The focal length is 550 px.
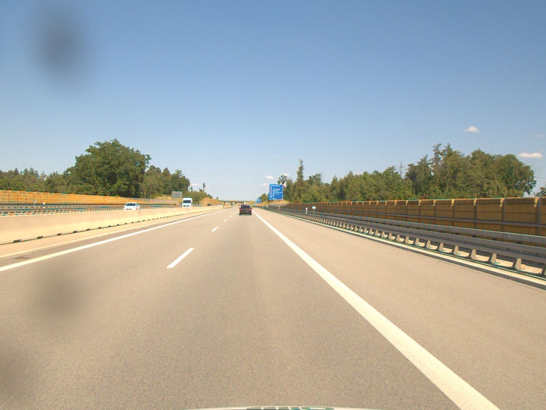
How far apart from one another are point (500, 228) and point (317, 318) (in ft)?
37.7

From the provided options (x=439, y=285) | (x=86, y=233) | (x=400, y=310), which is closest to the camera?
(x=400, y=310)

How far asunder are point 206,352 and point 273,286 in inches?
184

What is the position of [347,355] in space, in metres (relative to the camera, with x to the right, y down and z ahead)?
(0.76, 1.48, 5.71)

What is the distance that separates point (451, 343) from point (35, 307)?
5722 mm

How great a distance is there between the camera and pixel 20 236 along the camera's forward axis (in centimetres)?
1778

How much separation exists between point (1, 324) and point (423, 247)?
15373 millimetres

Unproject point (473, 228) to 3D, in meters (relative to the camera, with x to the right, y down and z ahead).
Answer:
(6.90, 0.75, 19.11)

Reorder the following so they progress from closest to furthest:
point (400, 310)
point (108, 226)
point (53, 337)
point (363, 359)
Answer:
1. point (363, 359)
2. point (53, 337)
3. point (400, 310)
4. point (108, 226)

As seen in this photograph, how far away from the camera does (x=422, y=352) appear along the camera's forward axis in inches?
234

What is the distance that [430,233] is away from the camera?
1938 cm

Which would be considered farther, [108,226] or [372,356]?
[108,226]

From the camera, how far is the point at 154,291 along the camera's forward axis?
9503 mm

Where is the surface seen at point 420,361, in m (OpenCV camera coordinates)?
(1.47, 1.49, 5.52)

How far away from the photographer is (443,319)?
7.56 meters

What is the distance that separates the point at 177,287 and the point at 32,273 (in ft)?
12.1

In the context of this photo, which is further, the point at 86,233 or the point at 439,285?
the point at 86,233

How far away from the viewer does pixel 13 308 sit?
25.6 ft

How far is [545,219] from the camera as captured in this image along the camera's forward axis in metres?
14.6

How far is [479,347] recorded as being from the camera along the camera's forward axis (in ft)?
20.0

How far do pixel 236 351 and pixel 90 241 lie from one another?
56.8ft

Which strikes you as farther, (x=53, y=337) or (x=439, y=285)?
(x=439, y=285)

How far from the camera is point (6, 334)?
6.28 meters
